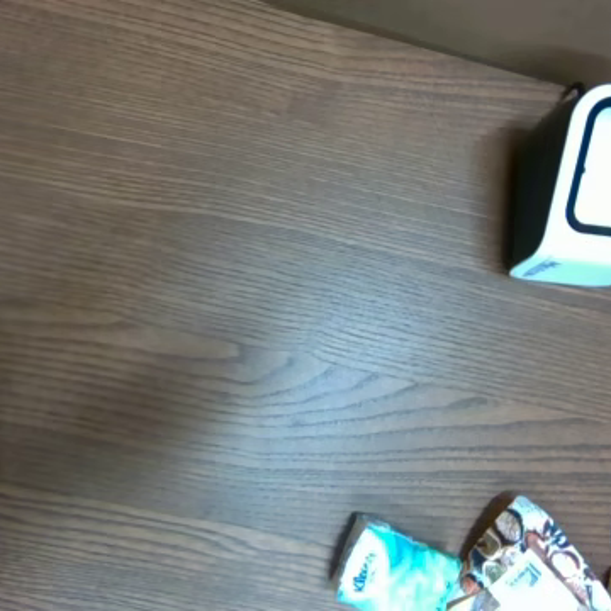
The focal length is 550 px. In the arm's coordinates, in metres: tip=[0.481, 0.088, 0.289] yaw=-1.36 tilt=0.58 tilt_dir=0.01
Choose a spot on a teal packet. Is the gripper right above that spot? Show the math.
Teal packet: pixel (396, 576)
Spot straight below the gripper: (215, 400)
Error right in the picture ≈ 0.119 m
Error up in the picture ≈ -0.112 m
Picture right, in the arm's axes = (cos(yaw), sin(yaw)) = (cos(-1.36), sin(-1.36)) = (0.209, -0.978)
Picture up, in the arm's axes = (-sin(yaw), cos(yaw)) = (0.978, 0.209)
Move = error right * picture right + error up * picture up = 0.119 * (0.209, -0.978) + (-0.112) * (0.978, 0.209) = (-0.085, -0.140) m
New position = tip + move = (0.481, 0.088) + (-0.085, -0.140) = (0.396, -0.052) m
Distance to move = sqrt((-0.085)^2 + (-0.140)^2) = 0.164 m
Lined up (within 0.02 m)? 0.164 >= 0.02, so no
